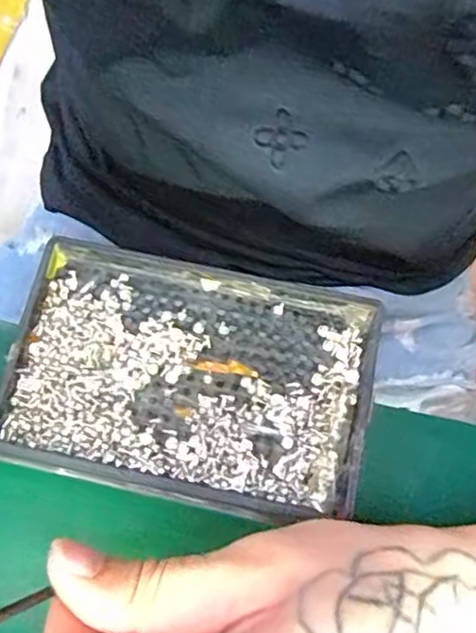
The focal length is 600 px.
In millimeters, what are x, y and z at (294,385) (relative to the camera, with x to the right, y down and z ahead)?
(22, 28, 235)

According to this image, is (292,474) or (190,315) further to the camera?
(190,315)

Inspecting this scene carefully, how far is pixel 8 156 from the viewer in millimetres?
1297

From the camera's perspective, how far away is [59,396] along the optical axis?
8.83 inches

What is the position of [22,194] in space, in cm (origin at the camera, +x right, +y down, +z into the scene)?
(-45.0, -25.1, 124.5)

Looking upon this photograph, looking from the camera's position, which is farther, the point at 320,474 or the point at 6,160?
the point at 6,160

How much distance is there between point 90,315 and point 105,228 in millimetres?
164

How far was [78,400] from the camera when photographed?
0.736ft

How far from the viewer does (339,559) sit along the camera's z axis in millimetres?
140

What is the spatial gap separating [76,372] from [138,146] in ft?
0.582

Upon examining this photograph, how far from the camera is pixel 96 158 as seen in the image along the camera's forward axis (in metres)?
0.395

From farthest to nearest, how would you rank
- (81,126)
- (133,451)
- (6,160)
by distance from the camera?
(6,160) > (81,126) > (133,451)

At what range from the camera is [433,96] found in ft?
0.849

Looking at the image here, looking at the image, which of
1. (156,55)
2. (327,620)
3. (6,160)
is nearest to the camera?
(327,620)

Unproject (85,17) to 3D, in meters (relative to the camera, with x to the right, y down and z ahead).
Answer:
(-0.063, -0.123, 0.255)

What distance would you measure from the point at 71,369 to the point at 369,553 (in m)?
0.135

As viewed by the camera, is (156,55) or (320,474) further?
(156,55)

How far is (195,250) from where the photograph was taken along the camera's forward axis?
1.174 ft

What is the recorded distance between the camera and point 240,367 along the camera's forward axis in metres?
0.237

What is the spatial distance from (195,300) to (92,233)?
18.4 cm

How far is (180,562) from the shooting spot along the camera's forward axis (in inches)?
5.77

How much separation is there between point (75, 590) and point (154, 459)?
0.258 feet

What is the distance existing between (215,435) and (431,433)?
87mm
